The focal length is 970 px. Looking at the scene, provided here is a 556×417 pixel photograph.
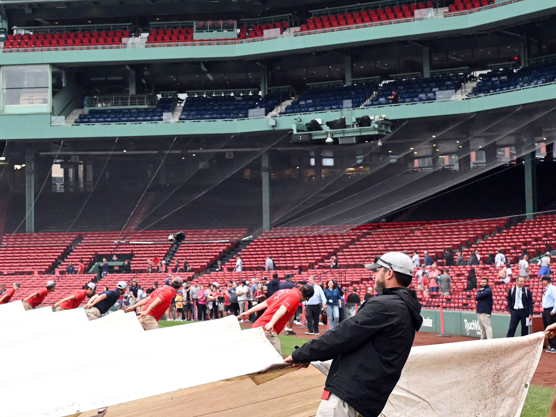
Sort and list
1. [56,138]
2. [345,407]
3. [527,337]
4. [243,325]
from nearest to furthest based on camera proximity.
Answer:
[345,407] < [527,337] < [243,325] < [56,138]

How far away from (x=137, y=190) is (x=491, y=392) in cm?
2384

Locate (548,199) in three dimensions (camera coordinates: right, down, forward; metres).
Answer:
(11.07, -0.43, 41.12)

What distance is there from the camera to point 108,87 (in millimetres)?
48507

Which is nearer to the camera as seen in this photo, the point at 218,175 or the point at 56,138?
the point at 218,175

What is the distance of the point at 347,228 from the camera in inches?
1411

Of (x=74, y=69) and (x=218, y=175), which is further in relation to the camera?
(x=74, y=69)

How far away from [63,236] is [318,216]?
1285 cm

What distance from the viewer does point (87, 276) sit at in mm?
36565

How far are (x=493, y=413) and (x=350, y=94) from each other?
121 ft

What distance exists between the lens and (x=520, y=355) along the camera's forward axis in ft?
24.4

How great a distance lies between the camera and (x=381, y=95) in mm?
41958

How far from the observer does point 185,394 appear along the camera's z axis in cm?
639

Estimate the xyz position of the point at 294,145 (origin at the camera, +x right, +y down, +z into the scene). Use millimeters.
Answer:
(673, -2637, 40198)

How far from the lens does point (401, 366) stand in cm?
609

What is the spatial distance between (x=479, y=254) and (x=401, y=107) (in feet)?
30.7

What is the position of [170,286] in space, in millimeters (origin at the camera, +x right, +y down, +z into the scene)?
(-1343, 973, 12086)

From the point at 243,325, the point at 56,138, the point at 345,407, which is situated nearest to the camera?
the point at 345,407

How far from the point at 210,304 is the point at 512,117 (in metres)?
11.0

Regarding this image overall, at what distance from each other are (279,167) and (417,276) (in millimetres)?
5207

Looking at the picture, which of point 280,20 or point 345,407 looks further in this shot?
point 280,20

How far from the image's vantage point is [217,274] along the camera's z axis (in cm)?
3596

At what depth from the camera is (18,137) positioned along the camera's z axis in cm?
4378
